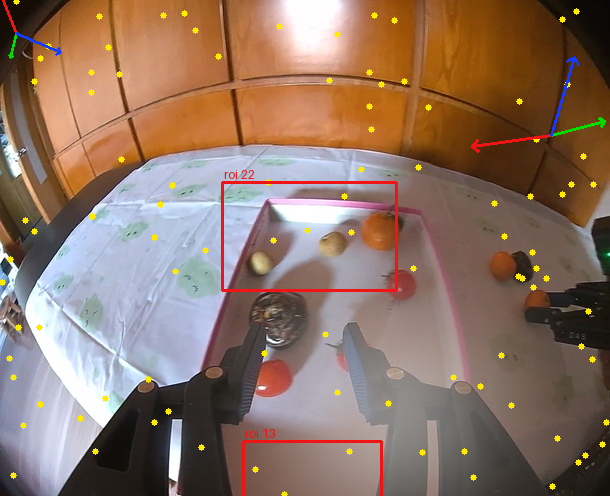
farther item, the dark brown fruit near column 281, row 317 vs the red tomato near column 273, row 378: The dark brown fruit.
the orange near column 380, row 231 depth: 227 millimetres.
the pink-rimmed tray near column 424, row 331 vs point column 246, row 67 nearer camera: The pink-rimmed tray near column 424, row 331.
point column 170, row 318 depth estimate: 202 millimetres.
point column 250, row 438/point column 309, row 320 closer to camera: Point column 250, row 438.
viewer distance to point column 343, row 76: 347 millimetres.
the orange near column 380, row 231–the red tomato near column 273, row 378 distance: 169 millimetres.
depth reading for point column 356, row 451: 124 millimetres.
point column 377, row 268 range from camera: 230 millimetres.
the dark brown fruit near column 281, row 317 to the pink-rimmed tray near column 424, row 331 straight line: 127 millimetres.
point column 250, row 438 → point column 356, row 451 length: 76 millimetres.
